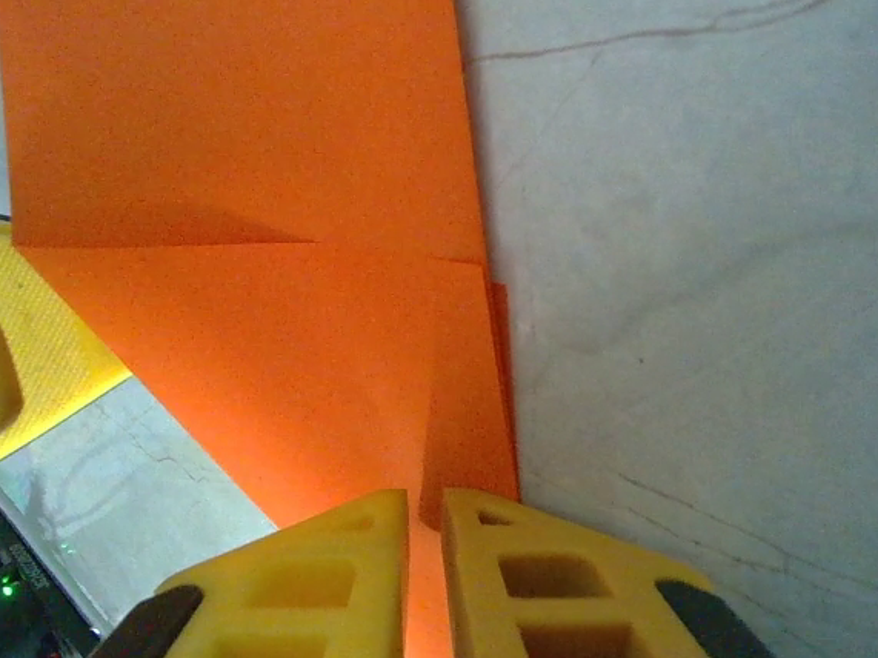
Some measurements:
Q1. What does the arm have to do, in the gripper's frame, to bring its fingertips to the orange paper at (245, 191), in m?
A1. left by 0.029; up by 0.045; forward by 0.026

